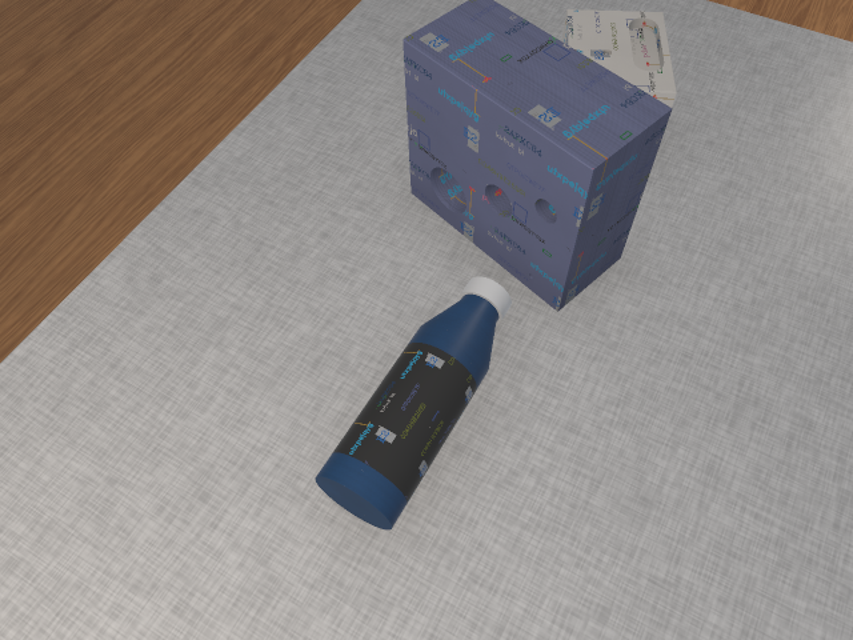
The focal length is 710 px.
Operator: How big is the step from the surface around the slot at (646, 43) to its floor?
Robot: About 8 millimeters
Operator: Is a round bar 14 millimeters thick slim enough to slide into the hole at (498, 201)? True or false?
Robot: True
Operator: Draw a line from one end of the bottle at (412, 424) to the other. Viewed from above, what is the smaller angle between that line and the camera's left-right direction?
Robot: About 60°
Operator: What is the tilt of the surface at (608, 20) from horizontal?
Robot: About 0°
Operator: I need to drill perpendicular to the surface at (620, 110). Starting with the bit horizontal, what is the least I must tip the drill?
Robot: About 90°
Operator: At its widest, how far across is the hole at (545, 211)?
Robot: About 16 millimeters
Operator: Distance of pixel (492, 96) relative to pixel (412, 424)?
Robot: About 181 millimeters
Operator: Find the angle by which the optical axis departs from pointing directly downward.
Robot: About 32°
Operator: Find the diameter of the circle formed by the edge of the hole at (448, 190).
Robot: About 35 millimeters
